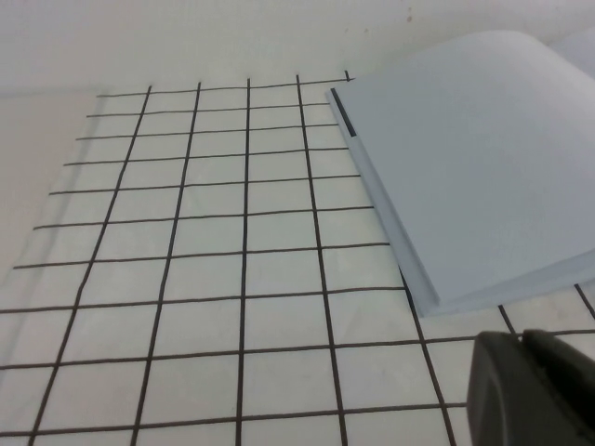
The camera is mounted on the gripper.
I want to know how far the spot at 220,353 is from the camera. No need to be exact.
317 millimetres
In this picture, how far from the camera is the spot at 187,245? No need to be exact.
393 millimetres
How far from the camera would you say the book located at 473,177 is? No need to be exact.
394 millimetres
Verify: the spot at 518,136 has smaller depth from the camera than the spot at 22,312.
No
